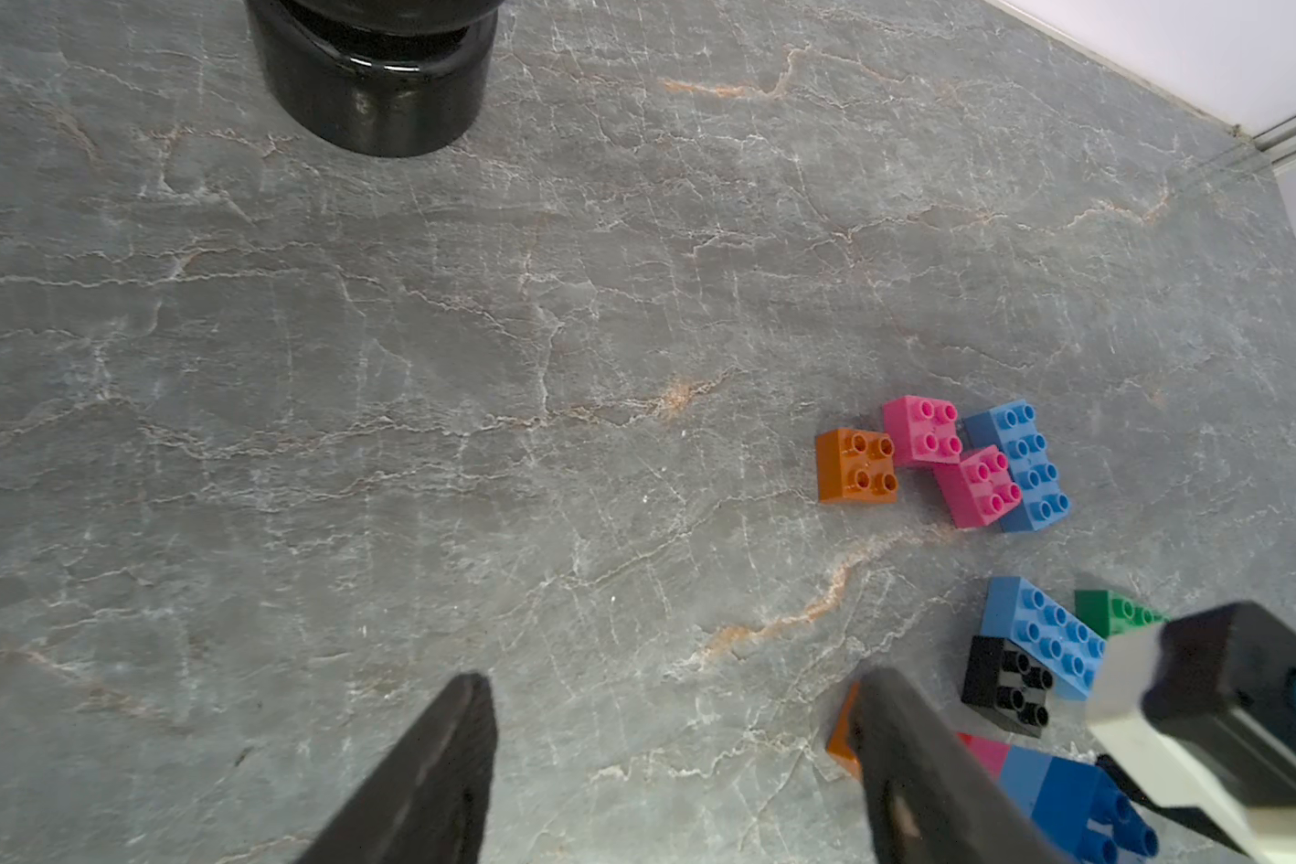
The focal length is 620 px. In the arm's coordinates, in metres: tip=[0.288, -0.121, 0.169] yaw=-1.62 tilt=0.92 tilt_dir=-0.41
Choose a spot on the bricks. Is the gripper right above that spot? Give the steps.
Bricks: pixel (979, 488)
Going straight down, the gripper lands at: (488, 654)
Error right in the image ≈ 0.240 m
Error up in the image ≈ 0.069 m
Image right, in the arm's axes = (cos(yaw), sin(yaw)) = (cos(-1.62), sin(-1.62)) = (-0.049, -0.999)
Image up, in the arm's axes = (-sin(yaw), cos(yaw)) = (0.999, -0.049)
Move = error right * image right + error up * image up = 0.240 * (-0.049, -0.999) + 0.069 * (0.999, -0.049) = (0.057, -0.243) m
New position = tip + move = (0.288, -0.121) + (0.057, -0.243) = (0.345, -0.364) m
Distance to move = sqrt(0.057^2 + (-0.243)^2) = 0.250 m
Lined up (within 0.02 m)? 0.250 >= 0.02, so no
